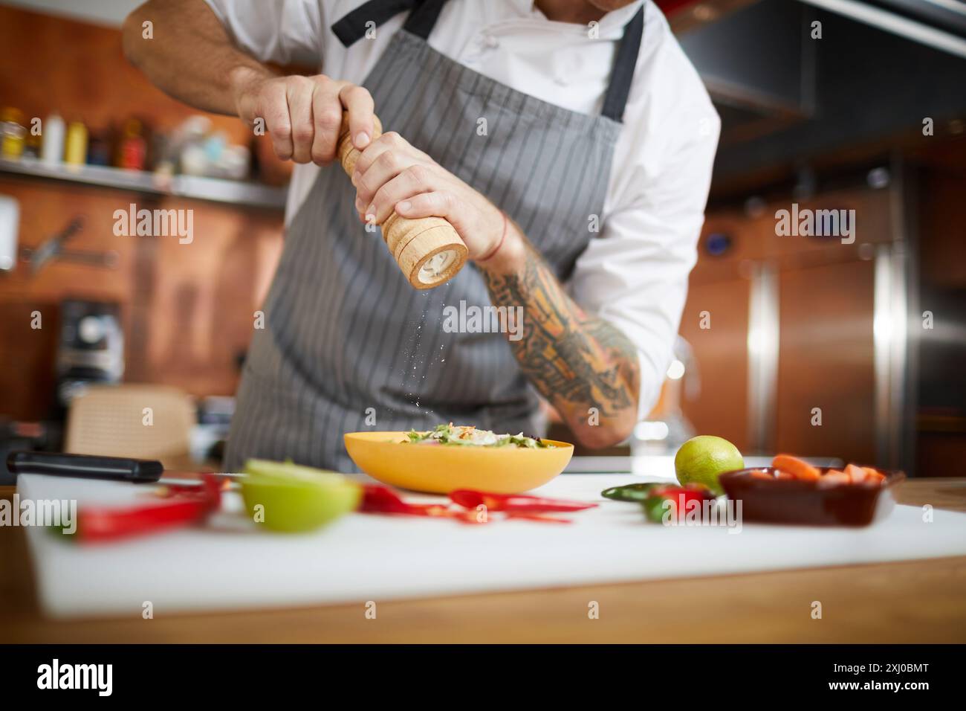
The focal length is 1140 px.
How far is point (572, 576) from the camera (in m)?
0.733
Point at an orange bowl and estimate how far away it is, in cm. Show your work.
Position in the image: (455, 464)
Edges: (348, 454), (563, 468)
Span in pixels = sqrt((563 - 348)^2 + (468 - 454)^2) = 215 px
True span ≈ 17.3 cm
Depth = focal length * true span / span in pixels = 1140 * 17.3 / 215 = 91.7 cm
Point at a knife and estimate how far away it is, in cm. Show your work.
Position in the image: (99, 467)
Edges: (7, 459), (242, 477)
Span in pixels = sqrt((242 - 7)^2 + (477 - 459)^2) = 236 px
True span ≈ 19.0 cm
Depth = focal length * true span / span in pixels = 1140 * 19.0 / 236 = 91.8 cm
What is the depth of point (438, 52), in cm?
127.7
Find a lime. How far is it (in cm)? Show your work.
Position in the image: (296, 495)
Edges: (241, 489), (358, 501)
Span in pixels = sqrt((358 - 241)^2 + (501 - 489)^2) = 118 px
True span ≈ 7.5 cm
Depth = focal length * true span / span in pixels = 1140 * 7.5 / 118 = 72.5 cm
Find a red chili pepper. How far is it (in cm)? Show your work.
Position in the image: (150, 515)
Edges: (76, 532), (219, 495)
Span in pixels = sqrt((219 - 76)^2 + (532 - 495)^2) = 148 px
True span ≈ 8.9 cm
Depth = focal length * true span / span in pixels = 1140 * 8.9 / 148 = 68.6 cm
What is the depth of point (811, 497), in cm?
85.4
